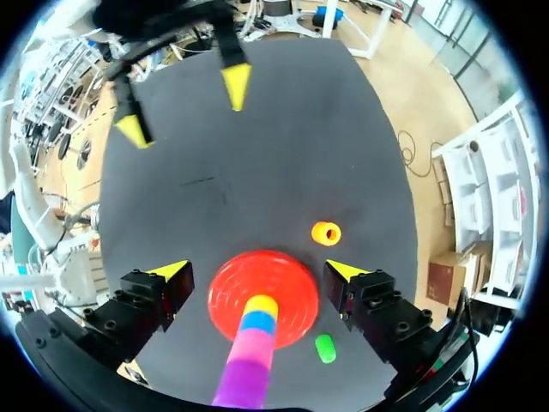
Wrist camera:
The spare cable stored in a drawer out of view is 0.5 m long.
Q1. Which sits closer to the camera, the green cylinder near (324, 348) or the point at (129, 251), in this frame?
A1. the green cylinder near (324, 348)

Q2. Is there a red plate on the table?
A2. Yes, there is a red plate on the table.

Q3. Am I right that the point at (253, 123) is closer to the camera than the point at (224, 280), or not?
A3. no

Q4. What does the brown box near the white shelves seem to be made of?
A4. Cardboard

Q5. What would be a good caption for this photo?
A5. Robot grippers with yellow tips reach over a dark table holding colorful toy-like objects.

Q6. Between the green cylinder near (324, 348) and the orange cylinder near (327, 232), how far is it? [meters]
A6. 0.194 meters

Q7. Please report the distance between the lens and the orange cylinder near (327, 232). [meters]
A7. 0.227 meters

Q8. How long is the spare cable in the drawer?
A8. 0.5 m

